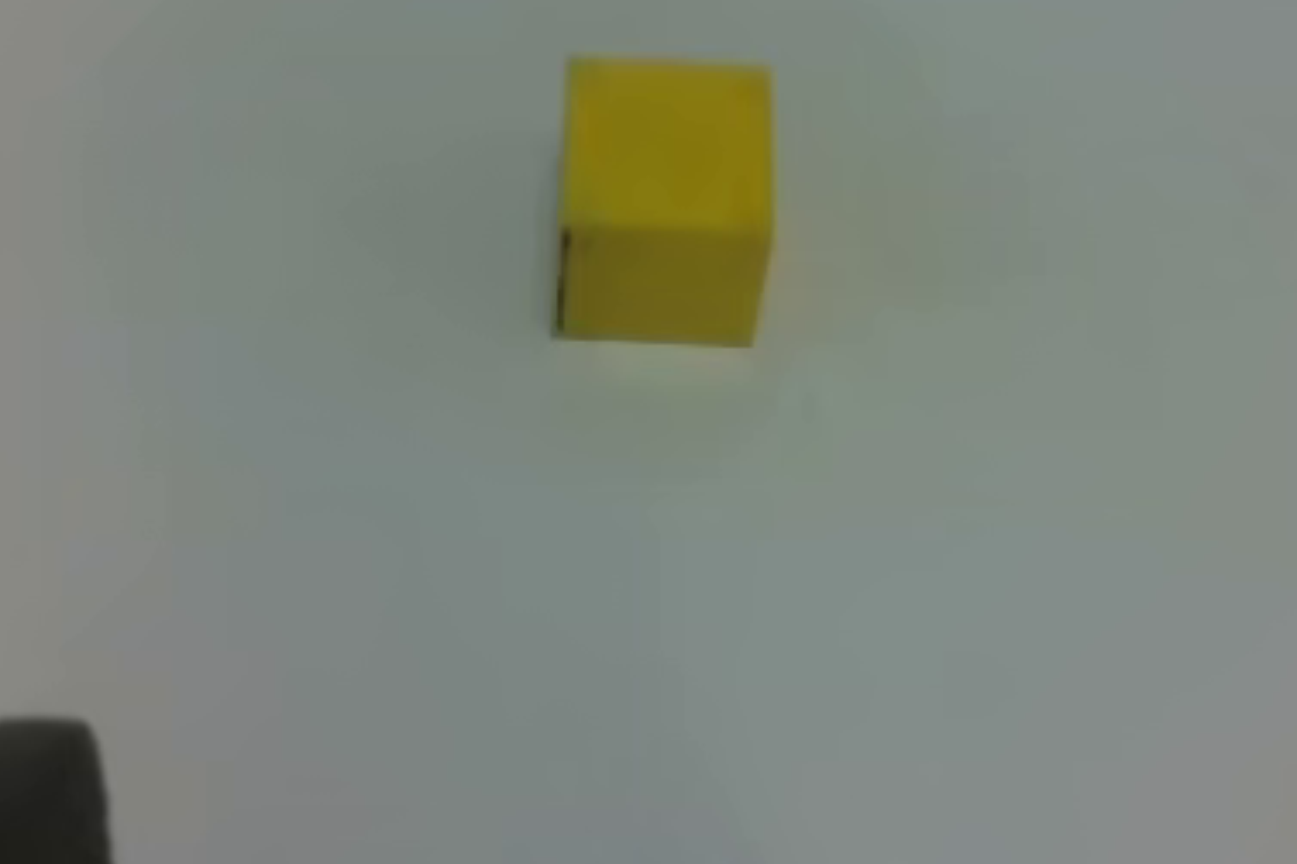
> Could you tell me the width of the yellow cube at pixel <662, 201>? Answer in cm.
about 4 cm
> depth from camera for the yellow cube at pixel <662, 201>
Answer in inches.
about 15 in
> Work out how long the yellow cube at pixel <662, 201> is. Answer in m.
about 0.06 m
